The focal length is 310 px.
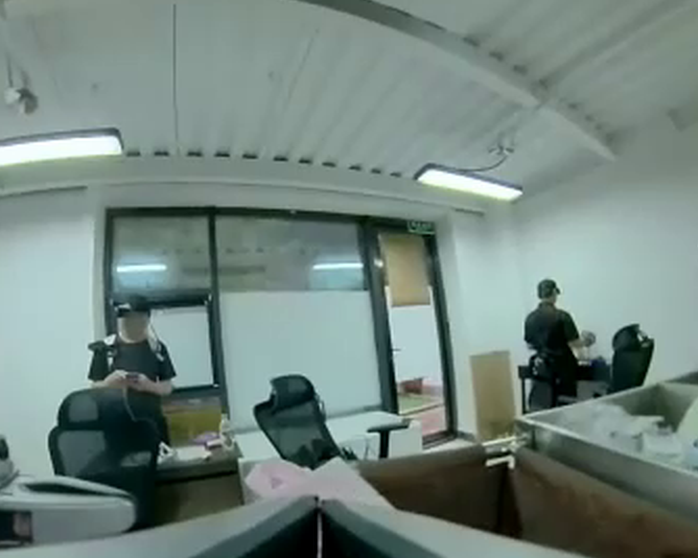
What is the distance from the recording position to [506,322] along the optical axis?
3.779 m

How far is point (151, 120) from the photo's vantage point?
1.996 m

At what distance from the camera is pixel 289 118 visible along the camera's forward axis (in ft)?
7.706

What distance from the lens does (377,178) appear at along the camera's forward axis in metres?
3.328

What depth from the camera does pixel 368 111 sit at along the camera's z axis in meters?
2.425

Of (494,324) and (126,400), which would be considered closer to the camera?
(126,400)

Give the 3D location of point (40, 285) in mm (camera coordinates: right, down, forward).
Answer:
(-2370, -57, 1822)

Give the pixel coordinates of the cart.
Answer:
(634, 546)

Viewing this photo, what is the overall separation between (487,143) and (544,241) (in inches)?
54.00

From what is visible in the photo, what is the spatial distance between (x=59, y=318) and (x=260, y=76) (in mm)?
2267

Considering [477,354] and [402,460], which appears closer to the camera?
[402,460]

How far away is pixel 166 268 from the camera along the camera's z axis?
2596 mm

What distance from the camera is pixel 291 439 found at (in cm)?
137.9

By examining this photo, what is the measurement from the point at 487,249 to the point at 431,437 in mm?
2435

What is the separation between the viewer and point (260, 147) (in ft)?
8.636

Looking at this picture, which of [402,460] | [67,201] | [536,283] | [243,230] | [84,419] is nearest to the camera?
[402,460]

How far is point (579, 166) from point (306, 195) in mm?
2934

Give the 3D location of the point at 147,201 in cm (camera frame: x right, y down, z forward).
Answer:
(-179.0, -75.8, 254.3)
